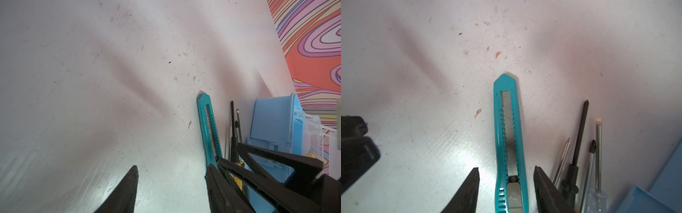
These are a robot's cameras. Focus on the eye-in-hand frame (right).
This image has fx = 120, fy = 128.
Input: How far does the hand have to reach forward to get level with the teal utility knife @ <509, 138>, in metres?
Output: approx. 0.040 metres
